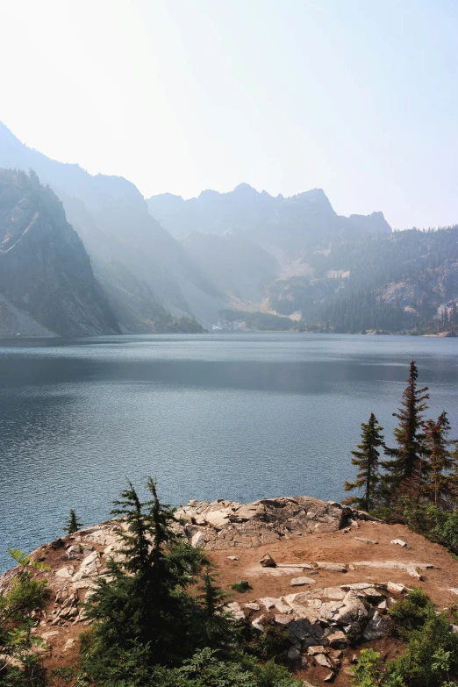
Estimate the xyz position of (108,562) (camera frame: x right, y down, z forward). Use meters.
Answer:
(-4.41, 8.01, 15.20)

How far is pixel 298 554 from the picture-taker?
25.8 meters

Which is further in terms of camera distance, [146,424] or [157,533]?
[146,424]

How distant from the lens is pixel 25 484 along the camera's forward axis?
152 feet

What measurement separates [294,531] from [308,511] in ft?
9.10

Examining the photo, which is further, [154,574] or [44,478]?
[44,478]

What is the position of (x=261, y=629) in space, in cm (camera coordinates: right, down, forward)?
(135, 1210, 1761)

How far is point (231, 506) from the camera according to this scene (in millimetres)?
33969

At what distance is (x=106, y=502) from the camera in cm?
4319

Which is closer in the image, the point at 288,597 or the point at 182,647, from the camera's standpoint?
the point at 182,647

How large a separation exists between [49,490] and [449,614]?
4007 cm

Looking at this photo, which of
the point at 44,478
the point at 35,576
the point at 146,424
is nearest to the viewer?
the point at 35,576

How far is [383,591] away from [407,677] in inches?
197

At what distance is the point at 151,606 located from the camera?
13516 millimetres

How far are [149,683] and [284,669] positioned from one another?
5.36 metres

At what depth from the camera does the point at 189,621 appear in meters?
13.9

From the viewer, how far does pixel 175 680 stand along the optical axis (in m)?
11.8

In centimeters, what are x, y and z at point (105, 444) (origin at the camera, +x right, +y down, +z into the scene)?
(-1832, 1499, 6184)

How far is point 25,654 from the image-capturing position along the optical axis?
14734 millimetres

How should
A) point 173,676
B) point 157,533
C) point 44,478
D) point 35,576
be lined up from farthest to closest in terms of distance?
point 44,478
point 35,576
point 157,533
point 173,676

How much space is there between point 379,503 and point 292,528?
52.0 ft

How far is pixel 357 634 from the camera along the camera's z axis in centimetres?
1756

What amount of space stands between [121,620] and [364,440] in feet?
104
